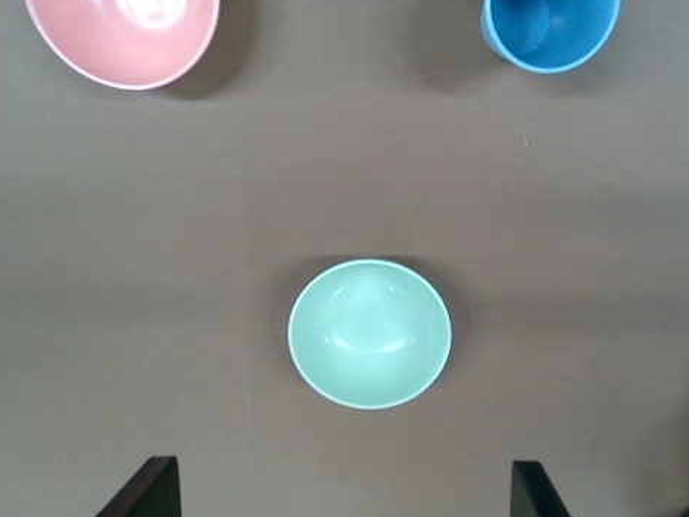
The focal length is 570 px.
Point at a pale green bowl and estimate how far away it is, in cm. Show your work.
Pixel: (370, 335)
Opposite edges: (287, 334), (451, 334)
Size in pixels = 451 - 287 = 164 px
Real size ≈ 14.0 cm
Depth = focal length × real size / size in pixels = 570 × 14.0 / 164 = 48.7 cm
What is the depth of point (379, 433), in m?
0.562
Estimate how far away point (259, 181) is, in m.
0.486
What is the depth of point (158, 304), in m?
0.519
